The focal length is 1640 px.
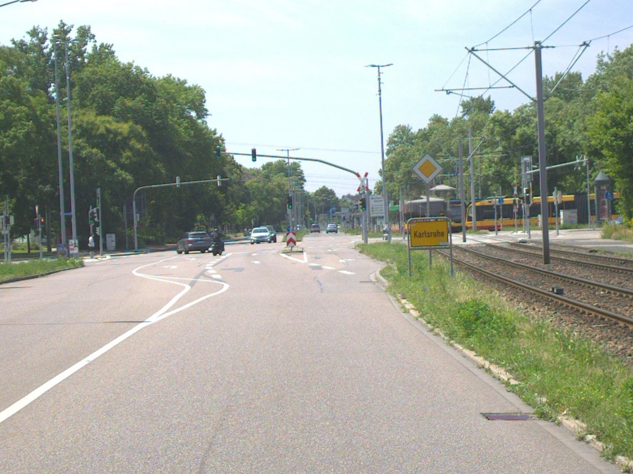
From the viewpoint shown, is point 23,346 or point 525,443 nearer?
point 525,443

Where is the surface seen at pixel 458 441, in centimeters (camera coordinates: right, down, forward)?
(103, 148, 1195)

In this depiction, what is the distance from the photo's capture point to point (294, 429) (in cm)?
1271

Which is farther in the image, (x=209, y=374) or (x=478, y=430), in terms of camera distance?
(x=209, y=374)

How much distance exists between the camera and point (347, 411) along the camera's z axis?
1392cm

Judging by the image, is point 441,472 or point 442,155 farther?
point 442,155

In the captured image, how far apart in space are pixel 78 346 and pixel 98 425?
27.3 ft

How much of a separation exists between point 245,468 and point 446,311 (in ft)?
54.0

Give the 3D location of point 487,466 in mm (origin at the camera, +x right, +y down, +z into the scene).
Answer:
(1117, 1489, 10731)

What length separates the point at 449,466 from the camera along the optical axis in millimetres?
10754

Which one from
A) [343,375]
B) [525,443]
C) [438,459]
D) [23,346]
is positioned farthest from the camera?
[23,346]

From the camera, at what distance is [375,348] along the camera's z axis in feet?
68.9

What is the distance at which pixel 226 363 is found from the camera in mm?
18719

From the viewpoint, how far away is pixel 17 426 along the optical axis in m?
12.9

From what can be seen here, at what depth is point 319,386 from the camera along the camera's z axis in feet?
52.6

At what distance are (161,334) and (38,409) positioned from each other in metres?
9.29

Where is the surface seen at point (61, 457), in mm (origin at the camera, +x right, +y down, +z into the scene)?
(-1726, 1488, 11095)

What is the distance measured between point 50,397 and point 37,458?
3925mm

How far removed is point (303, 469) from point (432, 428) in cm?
241

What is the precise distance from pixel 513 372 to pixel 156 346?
18.6ft

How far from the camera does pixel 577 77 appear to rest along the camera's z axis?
5429cm

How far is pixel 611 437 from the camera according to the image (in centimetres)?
1168

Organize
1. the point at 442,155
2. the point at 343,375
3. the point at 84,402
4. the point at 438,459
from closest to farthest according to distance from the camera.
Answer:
the point at 438,459
the point at 84,402
the point at 343,375
the point at 442,155
